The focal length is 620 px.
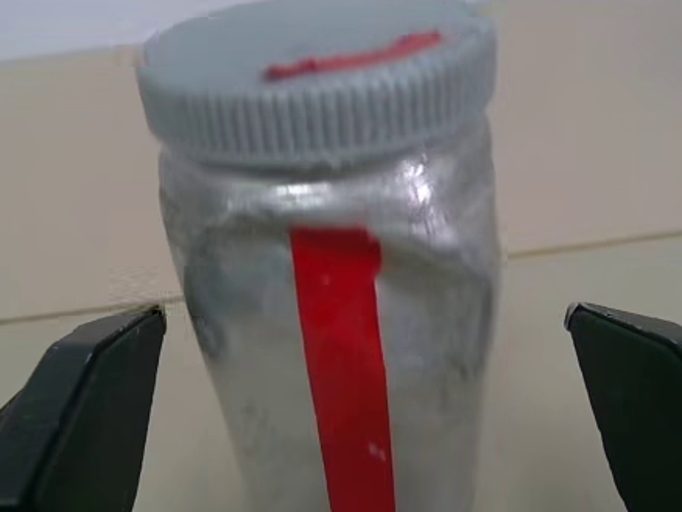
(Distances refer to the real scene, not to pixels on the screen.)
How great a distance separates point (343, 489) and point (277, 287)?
0.148 ft

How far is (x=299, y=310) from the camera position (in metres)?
0.078

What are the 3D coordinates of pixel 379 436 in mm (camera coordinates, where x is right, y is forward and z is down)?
(6, 93, 28)

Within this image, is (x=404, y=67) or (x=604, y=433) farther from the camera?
(x=604, y=433)

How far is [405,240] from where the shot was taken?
7.3cm

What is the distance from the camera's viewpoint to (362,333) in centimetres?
8.3

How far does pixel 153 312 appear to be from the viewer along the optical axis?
9.4 cm

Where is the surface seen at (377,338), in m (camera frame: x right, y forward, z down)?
(0.005, 0.084, 0.011)

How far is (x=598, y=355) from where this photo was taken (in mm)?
94

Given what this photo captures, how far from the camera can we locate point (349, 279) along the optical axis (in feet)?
0.247

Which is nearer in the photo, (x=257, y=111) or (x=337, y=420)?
(x=257, y=111)

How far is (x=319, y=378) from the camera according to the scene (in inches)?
3.38

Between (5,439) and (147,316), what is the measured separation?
0.033 m

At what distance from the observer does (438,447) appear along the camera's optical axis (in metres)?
0.102

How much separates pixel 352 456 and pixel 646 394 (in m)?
0.043

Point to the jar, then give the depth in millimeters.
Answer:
(333, 340), 83 millimeters

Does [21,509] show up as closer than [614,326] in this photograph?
Yes
